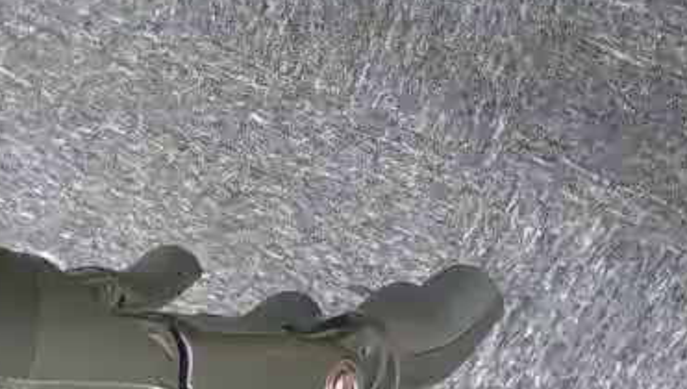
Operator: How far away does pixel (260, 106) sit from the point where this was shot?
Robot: 28.1 inches
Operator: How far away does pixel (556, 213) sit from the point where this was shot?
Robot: 26.7 inches
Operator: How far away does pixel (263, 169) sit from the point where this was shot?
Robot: 28.9 inches
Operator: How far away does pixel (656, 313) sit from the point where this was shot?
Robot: 27.0 inches
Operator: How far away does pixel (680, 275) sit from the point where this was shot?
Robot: 26.3 inches
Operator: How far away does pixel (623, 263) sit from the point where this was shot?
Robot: 26.7 inches
